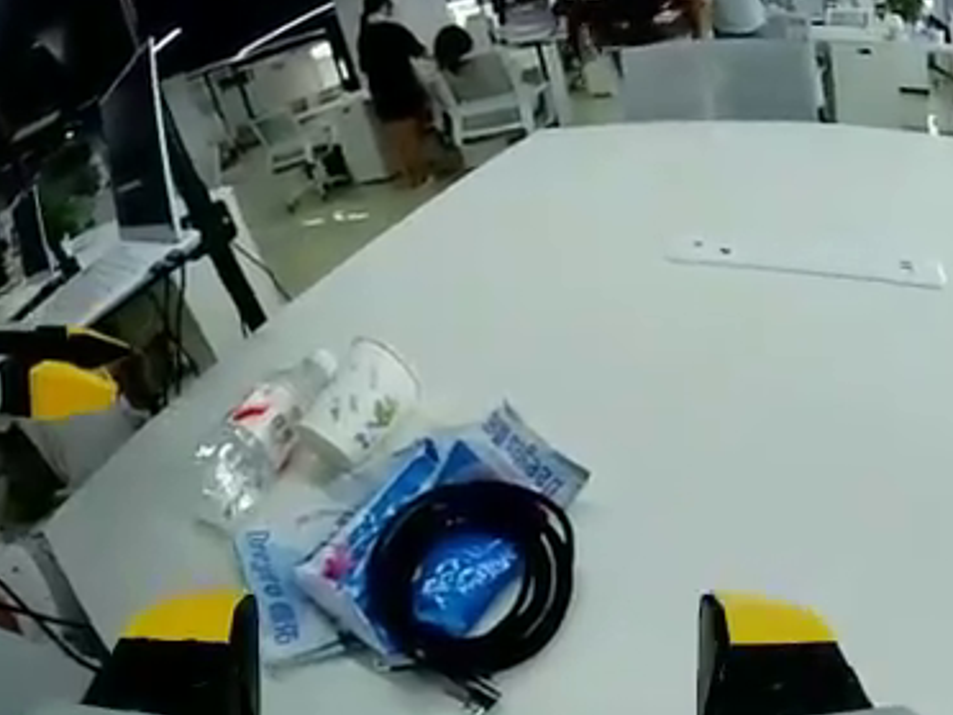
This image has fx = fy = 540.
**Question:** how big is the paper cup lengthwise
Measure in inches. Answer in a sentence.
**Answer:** The maximum extent of the paper cup is roughly 3.4 inches.

